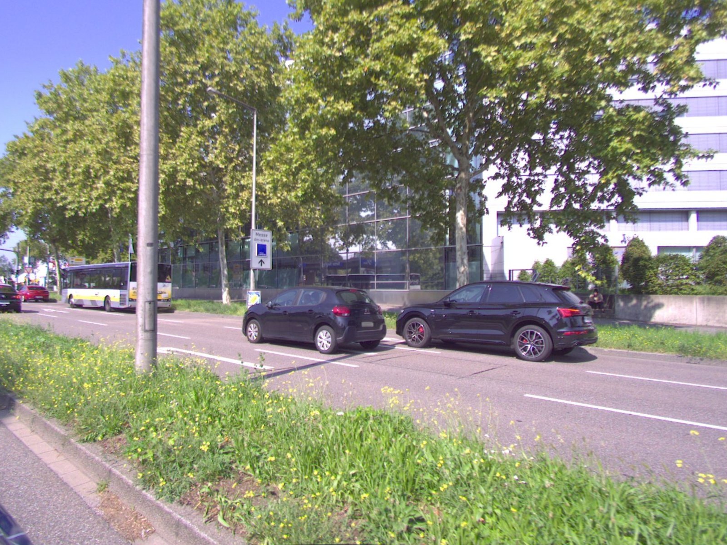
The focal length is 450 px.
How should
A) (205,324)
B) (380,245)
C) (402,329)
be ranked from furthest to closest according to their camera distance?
(380,245), (205,324), (402,329)

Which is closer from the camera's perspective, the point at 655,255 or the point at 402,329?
the point at 402,329

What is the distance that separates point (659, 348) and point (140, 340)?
41.5 feet

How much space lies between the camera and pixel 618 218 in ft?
47.7

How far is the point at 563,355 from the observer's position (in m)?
9.07

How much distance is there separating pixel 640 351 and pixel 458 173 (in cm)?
830

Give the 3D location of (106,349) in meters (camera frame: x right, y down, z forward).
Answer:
(-5.64, 1.65, 9.63)

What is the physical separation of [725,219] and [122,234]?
56.2 metres

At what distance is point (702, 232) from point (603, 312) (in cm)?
4102

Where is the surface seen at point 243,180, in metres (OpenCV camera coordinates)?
(-6.35, -4.69, 23.59)

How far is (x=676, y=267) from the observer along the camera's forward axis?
1979cm

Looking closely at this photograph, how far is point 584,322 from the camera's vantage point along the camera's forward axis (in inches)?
355

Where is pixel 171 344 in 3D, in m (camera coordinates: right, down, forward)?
(-4.75, 1.72, 10.96)

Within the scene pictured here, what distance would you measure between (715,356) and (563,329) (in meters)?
3.46

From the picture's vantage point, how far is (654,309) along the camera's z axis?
19.8 metres

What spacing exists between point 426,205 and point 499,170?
3.50 m

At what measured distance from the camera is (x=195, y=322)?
19.5 m

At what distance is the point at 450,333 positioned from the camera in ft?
35.4

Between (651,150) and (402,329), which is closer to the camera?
(402,329)

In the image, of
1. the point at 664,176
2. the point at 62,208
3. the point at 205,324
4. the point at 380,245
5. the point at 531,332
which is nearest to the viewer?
the point at 531,332

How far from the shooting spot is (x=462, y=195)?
15617 millimetres

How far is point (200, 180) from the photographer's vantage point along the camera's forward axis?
85.8ft

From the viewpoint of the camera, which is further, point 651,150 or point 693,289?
point 693,289
